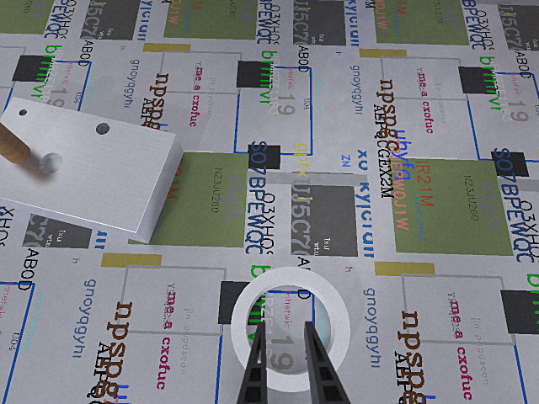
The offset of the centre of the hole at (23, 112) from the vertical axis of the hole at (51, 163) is 2.7 inches.
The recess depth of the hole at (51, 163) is 0.3 inches.
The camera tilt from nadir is 21°.
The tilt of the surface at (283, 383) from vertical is 90°.
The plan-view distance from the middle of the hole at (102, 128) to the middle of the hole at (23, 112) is 3.4 inches.
